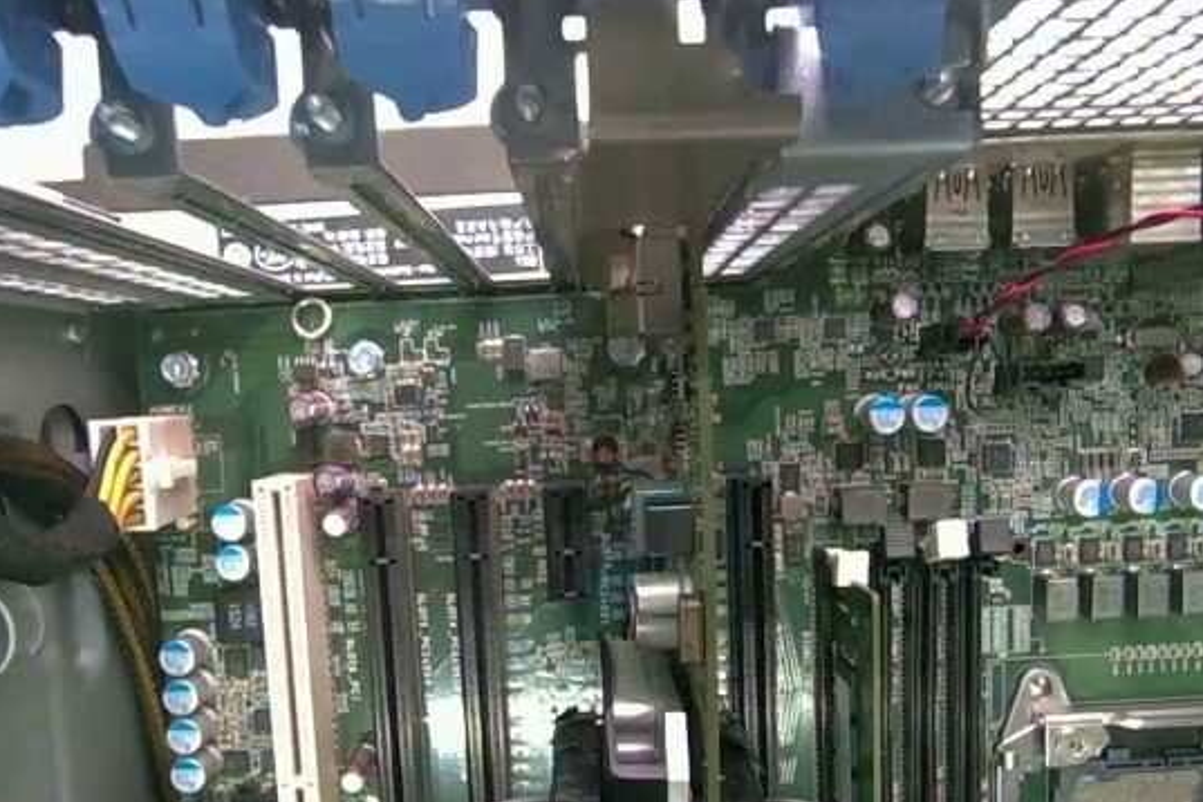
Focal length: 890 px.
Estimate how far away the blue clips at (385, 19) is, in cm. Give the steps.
Real size ≈ 1.1 cm
Edge pixels: (333, 27), (467, 8)
Size in pixels = sqrt((467 - 333)^2 + (27 - 8)^2) = 135 px
Depth = focal length * real size / size in pixels = 890 * 1.1 / 135 = 7.3 cm
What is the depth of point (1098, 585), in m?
0.200
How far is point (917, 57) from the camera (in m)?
0.078
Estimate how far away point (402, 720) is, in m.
0.202
